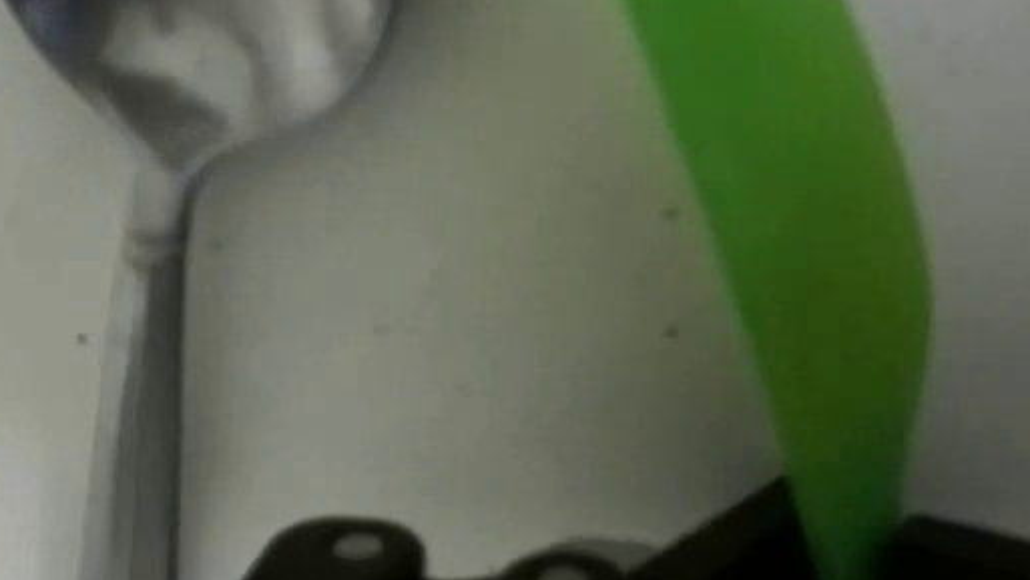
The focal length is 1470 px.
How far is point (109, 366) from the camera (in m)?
0.154
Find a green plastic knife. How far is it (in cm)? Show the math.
Pixel: (751, 43)
Opposite edges: (722, 266), (913, 202)
Apparent span = sqrt((913 - 722)**2 + (266 - 202)**2) = 201 px
True span ~ 1.9 cm
Distance from the camera = focal length * true span / apparent span = 1470 * 1.9 / 201 = 13.9 cm
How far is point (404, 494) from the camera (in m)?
0.163
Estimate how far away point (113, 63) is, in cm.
11.6
